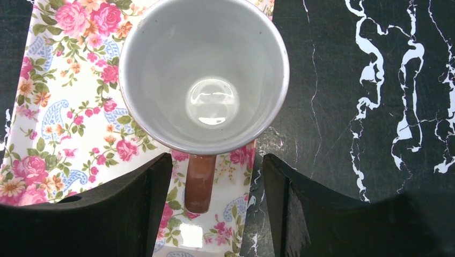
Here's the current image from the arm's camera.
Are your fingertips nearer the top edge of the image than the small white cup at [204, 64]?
Nope
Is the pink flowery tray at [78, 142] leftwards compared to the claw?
Yep
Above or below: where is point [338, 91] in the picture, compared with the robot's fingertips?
Above
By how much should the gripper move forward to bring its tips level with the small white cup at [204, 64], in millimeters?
Roughly 47 millimeters
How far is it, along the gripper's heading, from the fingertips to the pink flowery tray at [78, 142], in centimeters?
Roughly 4.8 centimeters
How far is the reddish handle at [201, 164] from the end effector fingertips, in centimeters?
Roughly 1.9 centimeters
